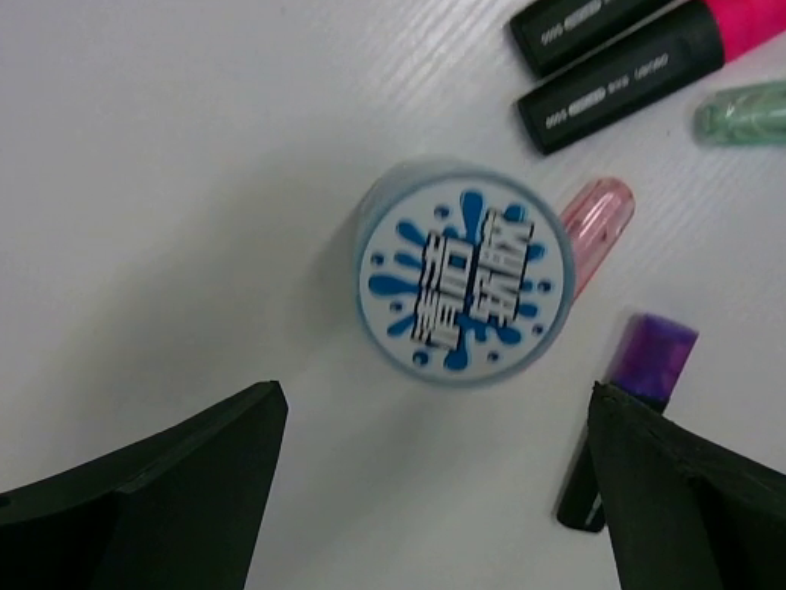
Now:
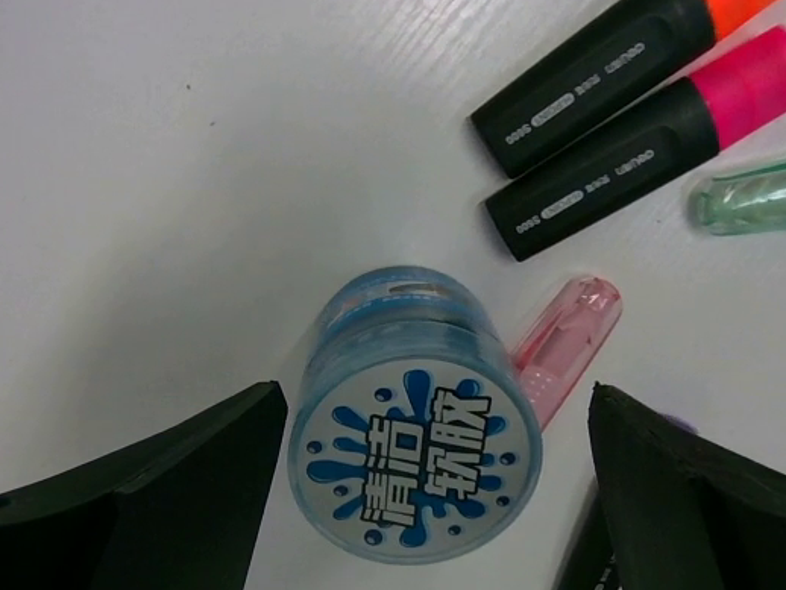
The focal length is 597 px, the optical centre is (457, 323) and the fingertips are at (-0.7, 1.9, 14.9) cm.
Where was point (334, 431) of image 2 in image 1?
[396, 245]
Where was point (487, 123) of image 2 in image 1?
[525, 22]
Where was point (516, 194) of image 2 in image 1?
[546, 91]
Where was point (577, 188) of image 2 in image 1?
[601, 86]
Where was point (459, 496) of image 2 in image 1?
[499, 323]
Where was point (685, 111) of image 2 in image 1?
[696, 23]
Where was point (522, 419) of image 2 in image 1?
[559, 249]
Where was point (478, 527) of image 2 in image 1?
[514, 355]
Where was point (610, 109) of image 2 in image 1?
[632, 18]
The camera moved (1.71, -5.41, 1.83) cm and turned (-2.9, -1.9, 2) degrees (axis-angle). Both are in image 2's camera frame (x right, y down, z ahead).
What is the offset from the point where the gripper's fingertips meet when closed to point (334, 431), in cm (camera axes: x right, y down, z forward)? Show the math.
In image 1: (396, 245)
Lens distortion: small
Without the rotation = (396, 245) rotated by (2.9, 1.9, -2) degrees = (412, 216)
Disparity in y = 216 - 431 = -215 px
Pixels from centre = 216 - 323 = -107 px
Depth = (focal length * move down - pixels from centre * move ahead) / disparity = (597 * (-5.41) - (-107) * 1.83) / (-215) = (-3229.77 - (-195.81)) / (-215) = -3033.96 / (-215) = 14.1 cm
Right of the camera = (x - centre x) * depth / focal length = (334 - 457) * 14.1 / 597 = -2.9 cm
Down from the camera = (y - centre y) * depth / focal length = (431 - 323) * 14.1 / 597 = 2.6 cm
Offset = (right, down, depth) - fingertips = (-2.9, 2.6, 14.1) - (-0.7, 1.9, 14.9) = (-2.2, 0.7, -0.8) cm
Between the fingers? maybe
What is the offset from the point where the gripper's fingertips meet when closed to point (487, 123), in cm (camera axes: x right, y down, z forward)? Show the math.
In image 1: (525, 22)
Lens distortion: small
Without the rotation = (525, 22) rotated by (2.9, 1.9, -2) degrees = (536, -21)
Disparity in y = -21 - 123 = -144 px
Pixels from centre = -21 - 323 = -344 px
Depth = (focal length * move down - pixels from centre * move ahead) / disparity = (597 * (-5.41) - (-344) * 1.83) / (-144) = (-3229.77 - (-629.52)) / (-144) = -2600.25 / (-144) = 18.1 cm
Right of the camera = (x - centre x) * depth / focal length = (487 - 457) * 18.1 / 597 = 0.9 cm
Down from the camera = (y - centre y) * depth / focal length = (123 - 323) * 18.1 / 597 = -6.1 cm
Offset = (right, down, depth) - fingertips = (0.9, -6.1, 18.1) - (-0.7, 1.9, 14.9) = (1.6, -8.0, 3.2) cm
Between the fingers? no
